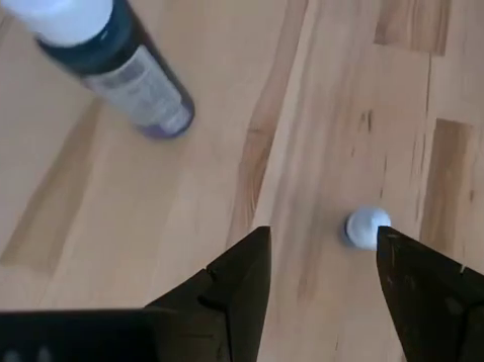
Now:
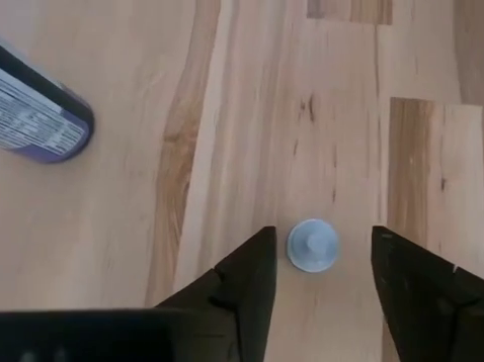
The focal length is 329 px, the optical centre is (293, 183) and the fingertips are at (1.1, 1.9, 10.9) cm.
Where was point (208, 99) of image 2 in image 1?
[286, 102]
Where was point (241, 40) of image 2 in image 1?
[317, 58]
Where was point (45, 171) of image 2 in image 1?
[153, 145]
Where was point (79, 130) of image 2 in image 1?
[186, 116]
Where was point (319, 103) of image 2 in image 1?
[376, 116]
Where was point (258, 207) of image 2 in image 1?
[320, 195]
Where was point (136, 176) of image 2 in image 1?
[223, 158]
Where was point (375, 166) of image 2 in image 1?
[417, 174]
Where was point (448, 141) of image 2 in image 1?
[480, 160]
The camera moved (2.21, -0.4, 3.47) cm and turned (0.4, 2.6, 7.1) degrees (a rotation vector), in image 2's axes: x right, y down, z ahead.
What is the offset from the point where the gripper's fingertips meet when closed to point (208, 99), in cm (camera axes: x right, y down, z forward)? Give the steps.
Match in image 1: (286, 102)
Lens distortion: small
With the camera's turn undone = (286, 102) rotated by (-0.4, -2.6, -7.1) degrees = (261, 107)
Disparity in x = 261 - 208 = 53 px
Pixels from centre = 261 - 293 = -32 px
Depth = (focal length * move right - pixels from centre * move ahead) / disparity = (329 * 2.21 - (-32) * 3.47) / 53 = (727.09 - (-111.04)) / 53 = 838.13 / 53 = 15.8 cm
Right of the camera = (x - centre x) * depth / focal length = (208 - 293) * 15.8 / 329 = -4.1 cm
Down from the camera = (y - centre y) * depth / focal length = (99 - 183) * 15.8 / 329 = -4.0 cm
From the fingertips = (right, down, depth) - fingertips = (-4.1, -4.0, 15.8) - (1.1, 1.9, 10.9) = (-5.2, -5.9, 4.9) cm
Between the fingers? no
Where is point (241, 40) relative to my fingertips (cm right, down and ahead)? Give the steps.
Match in image 1: (317, 58)
Lens distortion: small
With the camera's turn undone = (317, 58) rotated by (-0.4, -2.6, -7.1) degrees = (287, 60)
Disparity in x = 287 - 241 = 46 px
Pixels from centre = 287 - 293 = -6 px
Depth = (focal length * move right - pixels from centre * move ahead) / disparity = (329 * 2.21 - (-6) * 3.47) / 46 = (727.09 - (-20.82)) / 46 = 747.91 / 46 = 16.3 cm
Right of the camera = (x - centre x) * depth / focal length = (241 - 293) * 16.3 / 329 = -2.6 cm
Down from the camera = (y - centre y) * depth / focal length = (40 - 183) * 16.3 / 329 = -7.1 cm
From the fingertips = (right, down, depth) - fingertips = (-2.6, -7.1, 16.3) - (1.1, 1.9, 10.9) = (-3.7, -9.0, 5.4) cm
Between the fingers? no
